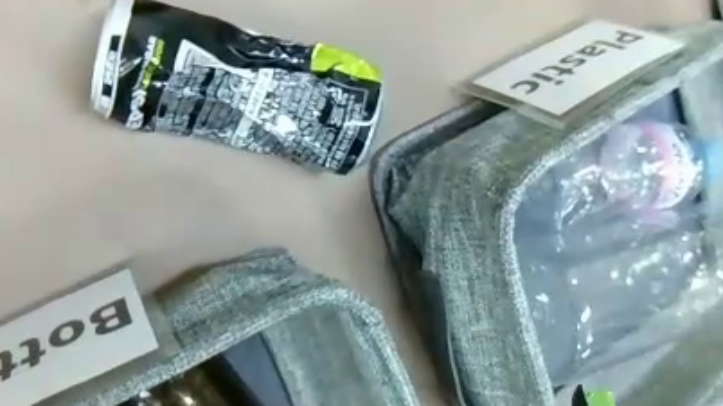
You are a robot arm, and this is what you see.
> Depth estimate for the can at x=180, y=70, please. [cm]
About 26.5 centimetres.
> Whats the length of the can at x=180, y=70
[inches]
Roughly 4.9 inches.
